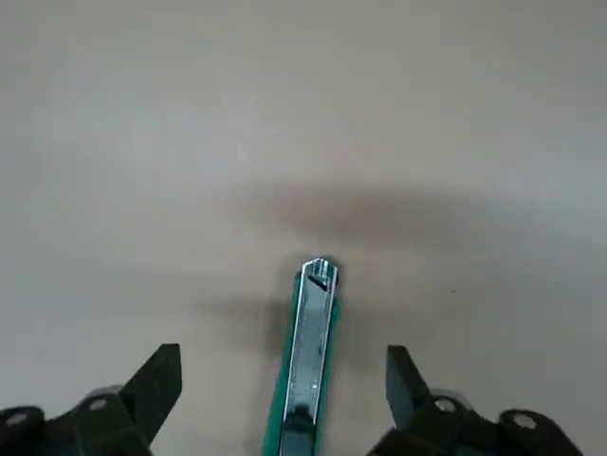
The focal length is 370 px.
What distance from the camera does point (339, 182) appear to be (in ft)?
0.753

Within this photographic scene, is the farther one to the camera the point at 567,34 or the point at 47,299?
the point at 47,299

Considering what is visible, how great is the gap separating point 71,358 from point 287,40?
0.251m

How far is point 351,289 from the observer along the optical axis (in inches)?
9.34

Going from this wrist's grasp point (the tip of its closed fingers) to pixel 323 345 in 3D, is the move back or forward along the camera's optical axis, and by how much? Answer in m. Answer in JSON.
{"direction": "forward", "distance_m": 0.070}

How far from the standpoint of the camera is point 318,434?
23.7cm

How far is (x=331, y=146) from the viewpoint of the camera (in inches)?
8.93

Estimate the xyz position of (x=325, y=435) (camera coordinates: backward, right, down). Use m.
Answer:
(-0.250, 0.014, 0.138)

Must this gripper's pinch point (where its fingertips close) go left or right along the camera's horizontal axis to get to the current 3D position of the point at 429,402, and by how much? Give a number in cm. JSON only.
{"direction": "right", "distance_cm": 4.2}

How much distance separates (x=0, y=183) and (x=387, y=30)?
0.856 ft

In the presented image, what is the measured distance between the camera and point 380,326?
0.786ft

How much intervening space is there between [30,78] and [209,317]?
186mm

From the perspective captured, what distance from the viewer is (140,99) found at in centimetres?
22.6

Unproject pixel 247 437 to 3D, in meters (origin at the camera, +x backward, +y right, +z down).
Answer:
(-0.251, -0.040, 0.140)

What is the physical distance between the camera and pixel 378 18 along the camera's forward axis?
218 millimetres

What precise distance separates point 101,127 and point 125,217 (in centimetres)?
5.7

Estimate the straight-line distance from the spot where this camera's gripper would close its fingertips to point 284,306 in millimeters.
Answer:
84

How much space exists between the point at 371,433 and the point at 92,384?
0.193 metres

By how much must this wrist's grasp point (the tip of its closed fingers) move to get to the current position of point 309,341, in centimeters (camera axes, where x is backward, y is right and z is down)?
(-6.9, 1.1, 1.6)

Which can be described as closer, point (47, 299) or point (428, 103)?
point (428, 103)

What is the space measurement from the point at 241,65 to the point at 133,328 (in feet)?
0.600

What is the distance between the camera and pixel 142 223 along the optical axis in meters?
0.235

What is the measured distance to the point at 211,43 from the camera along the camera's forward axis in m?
0.221

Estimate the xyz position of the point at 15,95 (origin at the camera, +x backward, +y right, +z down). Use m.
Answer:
(-0.228, -0.181, -0.086)
